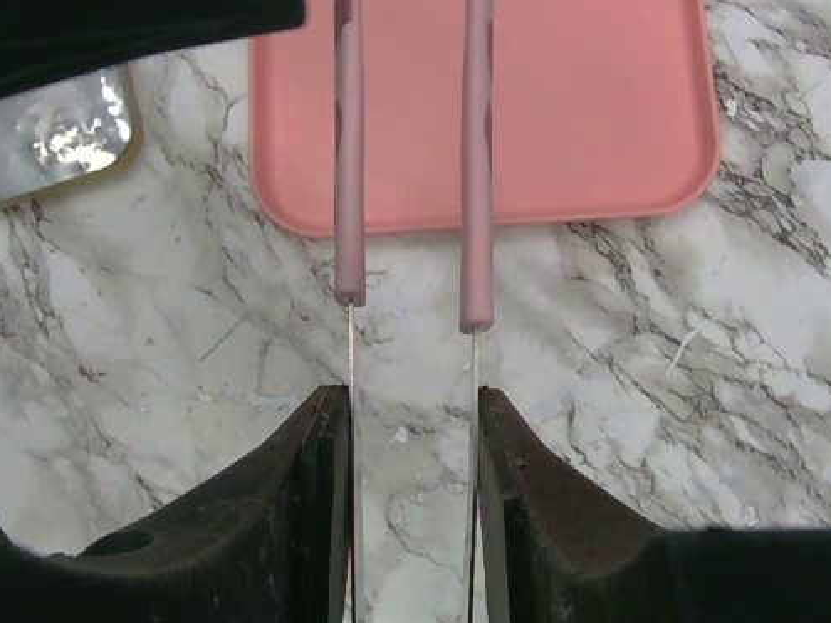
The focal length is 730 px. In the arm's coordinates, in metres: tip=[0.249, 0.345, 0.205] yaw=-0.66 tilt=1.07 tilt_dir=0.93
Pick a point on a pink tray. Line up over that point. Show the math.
Pink tray: pixel (606, 113)
Where the gripper would land: (451, 432)
Error right in the image ≈ 0.077 m
Error up in the image ≈ 0.150 m
Image right, in the arm's axes = (cos(yaw), sin(yaw)) = (cos(-0.66), sin(-0.66)) = (0.790, -0.613)
Image up, in the arm's axes = (-sin(yaw), cos(yaw)) = (0.613, 0.790)
Move = error right × image right + error up × image up = 0.077 × (0.790, -0.613) + 0.150 × (0.613, 0.790) = (0.153, 0.071) m
Target = tip + move = (0.249, 0.345) + (0.153, 0.071) = (0.402, 0.416) m
Length of the move = √(0.153² + 0.071²) = 0.169 m
Lined up already (within 0.02 m)? 0.169 ≥ 0.02, so no
